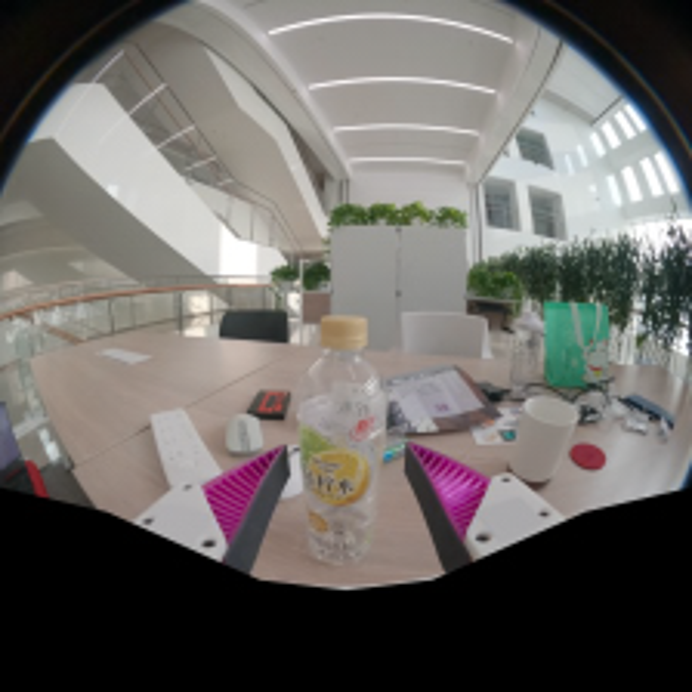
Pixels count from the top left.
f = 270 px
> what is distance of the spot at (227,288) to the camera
14.3 ft.
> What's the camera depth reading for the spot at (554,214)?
I'd estimate 17.4 ft.
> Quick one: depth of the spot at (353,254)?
Roughly 10.0 ft from the viewpoint.
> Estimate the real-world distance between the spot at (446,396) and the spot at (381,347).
About 8.5 ft apart.
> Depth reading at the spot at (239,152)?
I'd say 14.9 ft.
